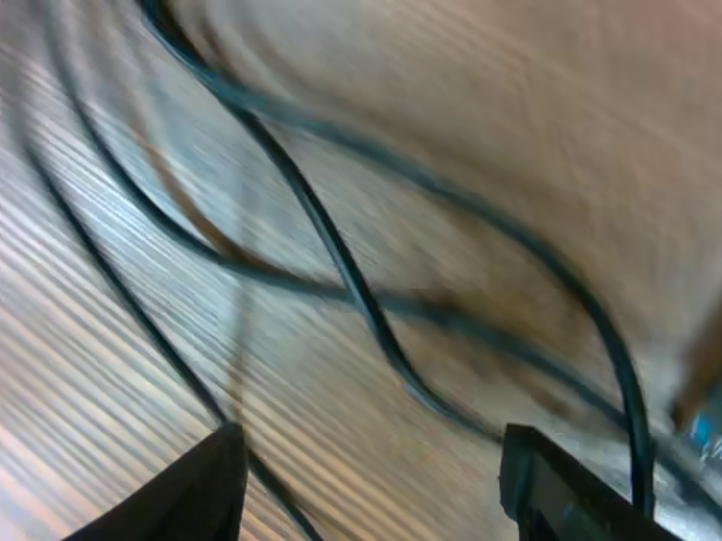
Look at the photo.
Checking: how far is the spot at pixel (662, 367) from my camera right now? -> approximately 4 inches
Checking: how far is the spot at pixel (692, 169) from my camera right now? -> approximately 3 inches
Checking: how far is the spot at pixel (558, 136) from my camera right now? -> approximately 4 inches
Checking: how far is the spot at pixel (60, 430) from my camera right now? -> approximately 7 inches
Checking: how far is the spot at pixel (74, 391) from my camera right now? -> approximately 7 inches
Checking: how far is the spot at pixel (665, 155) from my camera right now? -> approximately 3 inches
